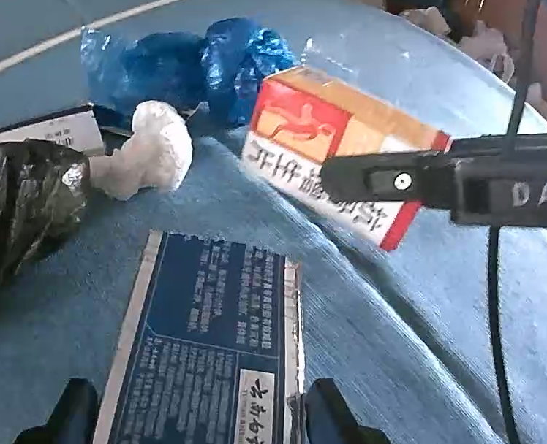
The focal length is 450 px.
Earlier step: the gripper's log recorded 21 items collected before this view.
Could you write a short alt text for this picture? A gripper's view of printed packaging and crumpled bits of plastic and paper scattered on a blue surface.
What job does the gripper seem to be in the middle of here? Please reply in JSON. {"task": "picking up or sorting small packages and litter", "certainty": "likely"}
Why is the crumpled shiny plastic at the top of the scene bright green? It isn't green; the crumpled shiny plastic at the top is blue.
In this picture, how far from the camera is the white wad near 151,155, in cm? Digits only. 21.1
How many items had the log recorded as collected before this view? 21 items
